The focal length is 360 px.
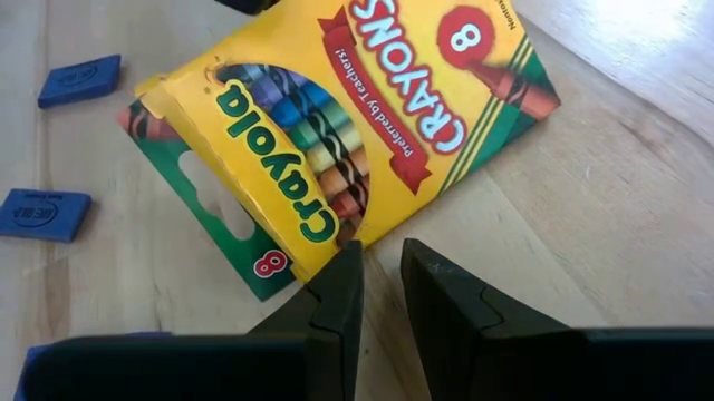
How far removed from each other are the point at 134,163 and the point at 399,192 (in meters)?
0.117

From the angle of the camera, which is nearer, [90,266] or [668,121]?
[668,121]

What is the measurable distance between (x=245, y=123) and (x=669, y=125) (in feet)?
0.416

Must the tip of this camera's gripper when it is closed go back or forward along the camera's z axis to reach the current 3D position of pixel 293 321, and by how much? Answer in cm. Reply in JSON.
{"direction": "back", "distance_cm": 4.7}

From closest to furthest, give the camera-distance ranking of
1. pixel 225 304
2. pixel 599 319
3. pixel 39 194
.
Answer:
pixel 599 319 → pixel 225 304 → pixel 39 194

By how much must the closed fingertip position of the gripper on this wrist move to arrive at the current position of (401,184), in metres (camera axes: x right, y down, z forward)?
(0.004, -0.023, 0.001)

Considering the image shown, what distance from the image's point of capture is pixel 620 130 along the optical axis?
0.370ft

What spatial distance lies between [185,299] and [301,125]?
7.1 centimetres

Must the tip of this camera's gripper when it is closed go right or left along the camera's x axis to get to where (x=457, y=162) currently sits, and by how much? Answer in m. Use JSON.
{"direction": "right", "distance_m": 0.021}

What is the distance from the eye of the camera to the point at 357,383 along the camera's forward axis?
0.099 metres

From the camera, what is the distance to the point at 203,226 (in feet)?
0.413

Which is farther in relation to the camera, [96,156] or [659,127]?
[96,156]

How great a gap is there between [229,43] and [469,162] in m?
0.077

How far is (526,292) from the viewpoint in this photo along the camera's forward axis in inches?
3.90

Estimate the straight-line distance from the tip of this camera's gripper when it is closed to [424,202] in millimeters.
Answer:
21

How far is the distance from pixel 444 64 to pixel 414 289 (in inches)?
2.59

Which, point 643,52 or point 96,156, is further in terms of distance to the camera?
point 96,156

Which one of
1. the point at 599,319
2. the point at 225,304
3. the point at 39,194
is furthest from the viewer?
the point at 39,194

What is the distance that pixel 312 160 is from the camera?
4.11 inches

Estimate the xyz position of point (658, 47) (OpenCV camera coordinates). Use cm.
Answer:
(10.4, -5.1, 12.2)

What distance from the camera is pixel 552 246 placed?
10.3cm

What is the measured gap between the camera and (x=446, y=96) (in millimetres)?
109

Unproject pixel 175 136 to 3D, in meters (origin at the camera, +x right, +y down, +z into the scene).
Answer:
(-0.051, -0.017, 0.103)

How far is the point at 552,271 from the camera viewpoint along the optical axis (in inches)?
3.93

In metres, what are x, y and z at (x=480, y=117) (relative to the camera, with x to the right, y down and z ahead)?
(0.039, -0.025, 0.112)

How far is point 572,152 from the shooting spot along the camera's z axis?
11.3 cm
